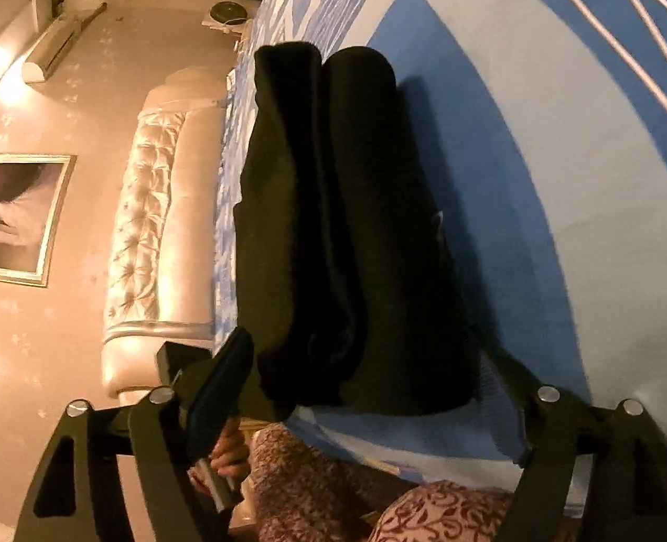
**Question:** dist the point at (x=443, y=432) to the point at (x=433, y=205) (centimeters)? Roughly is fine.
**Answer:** 10 cm

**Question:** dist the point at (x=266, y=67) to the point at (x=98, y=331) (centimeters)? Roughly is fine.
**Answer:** 177 cm

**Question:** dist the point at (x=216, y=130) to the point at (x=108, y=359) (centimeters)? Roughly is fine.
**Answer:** 124 cm

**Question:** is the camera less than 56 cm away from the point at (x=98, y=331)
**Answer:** no

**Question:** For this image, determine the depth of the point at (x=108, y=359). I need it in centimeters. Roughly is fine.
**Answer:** 114 cm

